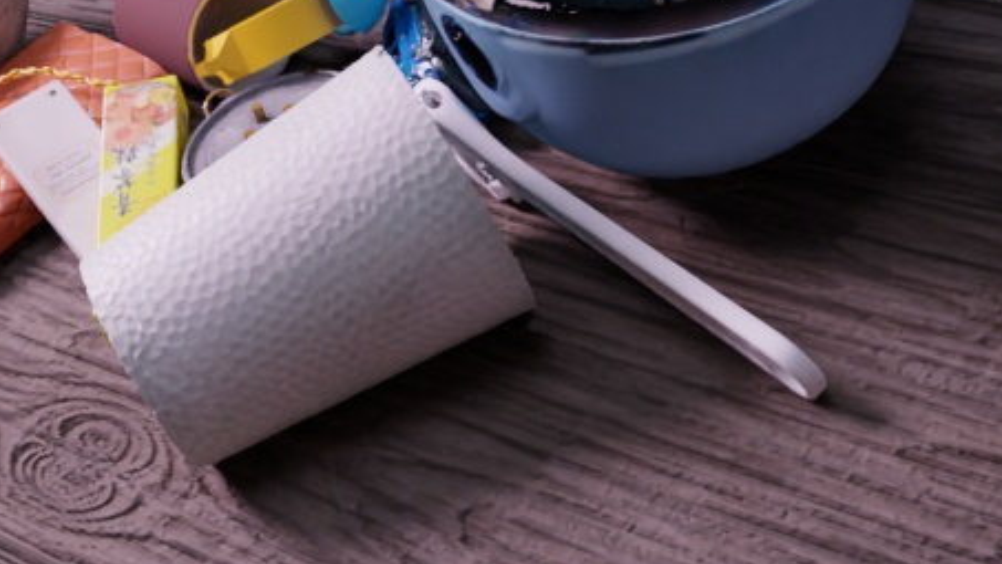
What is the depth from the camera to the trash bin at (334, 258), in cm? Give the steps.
Edges: (127, 376), (471, 175)
Physical size parallel to the image plane ≈ 17.3 cm
Apparent size = √((471 - 127)² + (376 - 175)²) = 398 px
Focal length ≈ 2030 px
Distance = focal length · physical size / apparent size = 2030 · 17.3 / 398 = 88.2 cm
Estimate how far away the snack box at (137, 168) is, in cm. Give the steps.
Edges: (118, 84), (111, 238)
Physical size parallel to the image plane ≈ 7.7 cm
Apparent size = √((118 - 111)² + (238 - 84)²) = 154 px
Distance = focal length · physical size / apparent size = 2030 · 7.7 / 154 = 101.5 cm
